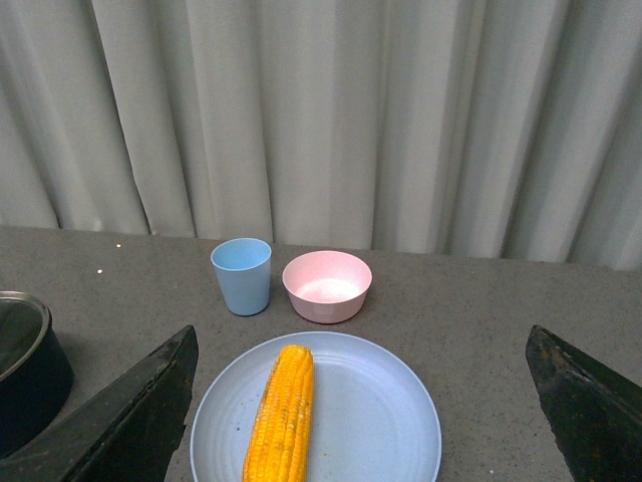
Query: Tell me how far it is between the surface at (465, 368) and the surface at (621, 288). A rough figure will do.
Result: approx. 311 millimeters
Query: Quick one: how much further out is the surface at (72, 277) than the surface at (275, 24)? A rough figure will do.
Result: approx. 86 millimeters
Query: Seen from the camera, which is farther off, the surface at (465, 368) or the surface at (621, 288)?
Result: the surface at (621, 288)
Query: Estimate the true distance between the surface at (490, 185) and the surface at (275, 24). A rough figure will do.
Result: approx. 389 millimeters
Query: Work out how far the surface at (317, 272) is from the camera's viewpoint. A rough figure will do.
Result: approx. 585 millimeters
Query: How far apart are the surface at (72, 277) and the surface at (317, 272) in real space, point to point? A rough figure will do.
Result: approx. 382 millimeters
Query: From the camera, how far is the surface at (490, 185)? A rough figure will do.
Result: approx. 615 millimeters
